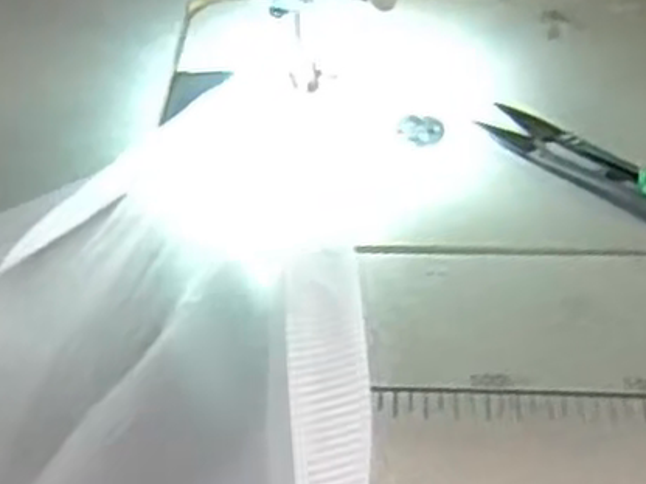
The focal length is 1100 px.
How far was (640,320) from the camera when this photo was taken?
1.254 feet

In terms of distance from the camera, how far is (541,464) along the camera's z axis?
0.357 meters

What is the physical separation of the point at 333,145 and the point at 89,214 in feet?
0.351

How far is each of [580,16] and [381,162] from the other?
12.8 centimetres

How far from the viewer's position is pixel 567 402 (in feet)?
1.186

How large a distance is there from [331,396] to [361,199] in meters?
0.124

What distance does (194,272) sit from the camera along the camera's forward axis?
400mm

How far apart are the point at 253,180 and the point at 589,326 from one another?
144 mm

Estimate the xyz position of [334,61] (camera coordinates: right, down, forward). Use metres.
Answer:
(0.005, -0.079, 0.487)

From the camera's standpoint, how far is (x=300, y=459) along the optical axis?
303 mm

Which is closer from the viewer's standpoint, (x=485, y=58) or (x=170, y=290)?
(x=170, y=290)

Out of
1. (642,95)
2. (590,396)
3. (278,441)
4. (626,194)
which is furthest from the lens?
(642,95)

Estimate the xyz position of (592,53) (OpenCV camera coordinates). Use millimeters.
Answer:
(118, -82, 489)

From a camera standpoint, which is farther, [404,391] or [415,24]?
[415,24]

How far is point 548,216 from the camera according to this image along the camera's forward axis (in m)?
0.428

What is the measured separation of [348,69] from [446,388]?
173 mm

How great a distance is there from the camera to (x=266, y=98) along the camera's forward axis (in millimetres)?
469

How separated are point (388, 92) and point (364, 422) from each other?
0.177 m

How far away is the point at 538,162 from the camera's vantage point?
445 mm

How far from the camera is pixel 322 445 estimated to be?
0.319 metres

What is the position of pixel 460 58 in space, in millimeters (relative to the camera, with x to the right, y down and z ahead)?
(60, -81, 491)

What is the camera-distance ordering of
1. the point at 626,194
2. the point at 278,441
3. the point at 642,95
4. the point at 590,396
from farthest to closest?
the point at 642,95
the point at 626,194
the point at 590,396
the point at 278,441
